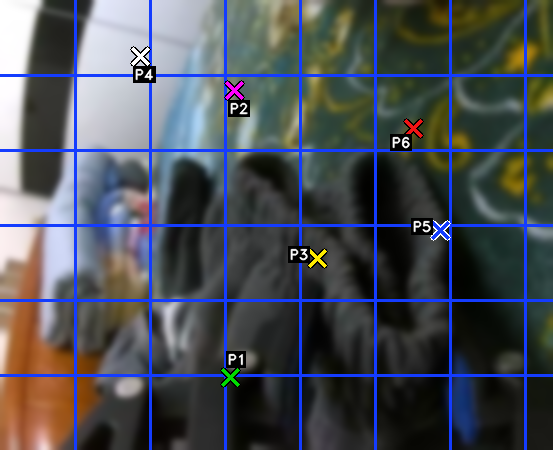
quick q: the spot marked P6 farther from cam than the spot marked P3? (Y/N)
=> Y
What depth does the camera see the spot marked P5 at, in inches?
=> approximately 4.6 inches
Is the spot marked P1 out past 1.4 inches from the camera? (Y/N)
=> Y
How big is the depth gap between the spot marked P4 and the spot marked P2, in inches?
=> approximately 45.0 inches
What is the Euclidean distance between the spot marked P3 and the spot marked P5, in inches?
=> approximately 1.6 inches
